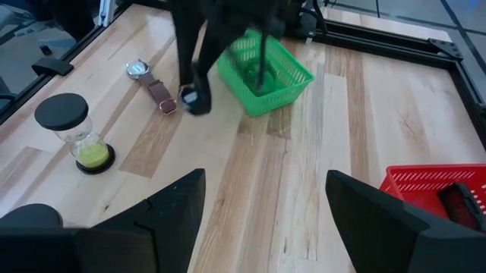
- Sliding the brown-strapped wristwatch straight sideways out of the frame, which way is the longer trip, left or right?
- right
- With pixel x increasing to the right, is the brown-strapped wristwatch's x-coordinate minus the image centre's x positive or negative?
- negative
